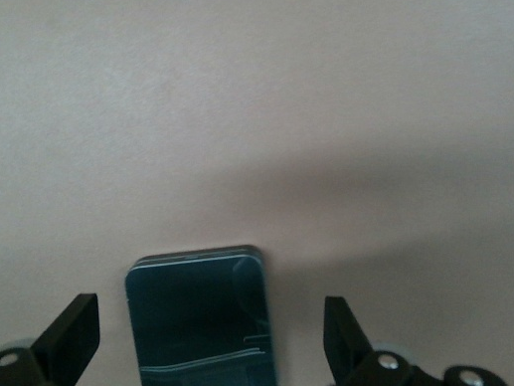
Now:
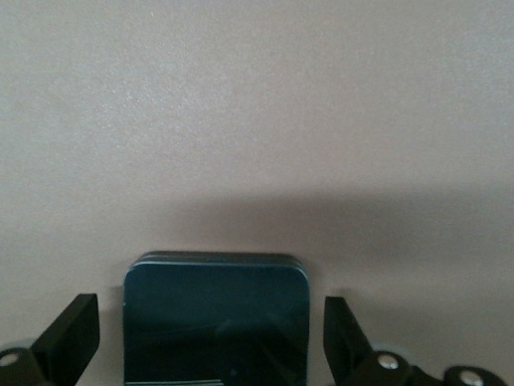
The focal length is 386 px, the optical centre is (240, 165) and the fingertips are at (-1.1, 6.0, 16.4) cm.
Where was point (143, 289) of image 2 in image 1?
[143, 288]
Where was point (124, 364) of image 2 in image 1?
[137, 353]
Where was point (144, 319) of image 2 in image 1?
[148, 314]
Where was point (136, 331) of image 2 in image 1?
[143, 324]
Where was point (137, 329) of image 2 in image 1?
[144, 323]
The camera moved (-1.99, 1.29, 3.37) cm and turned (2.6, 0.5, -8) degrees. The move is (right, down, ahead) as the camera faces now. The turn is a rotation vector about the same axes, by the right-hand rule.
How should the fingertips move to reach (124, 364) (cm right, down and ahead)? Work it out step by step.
In image 1: (137, 353)
Lens distortion: small
With the camera's turn undone = (137, 353) rotated by (-2.6, -0.5, 8) degrees = (104, 359)
Shift in x = 104 - 124 = -20 px
Pixels from centre = 104 - 240 = -136 px
Depth = (focal length * move right - pixels from centre * move ahead) / shift = (386 * (-1.99) - (-136) * 3.37) / (-20) = (-768.14 - (-458.32)) / (-20) = -309.82 / (-20) = 15.5 cm
Right of the camera = (x - centre x) * depth / focal length = (124 - 240) * 15.5 / 386 = -4.7 cm
Down from the camera = (y - centre y) * depth / focal length = (364 - 165) * 15.5 / 386 = 8.0 cm
From the fingertips = (right, down, depth) - fingertips = (-4.7, 8.0, 15.5) - (-1.1, 6.0, 16.4) = (-3.6, 2.0, -0.9) cm
Between the fingers? no
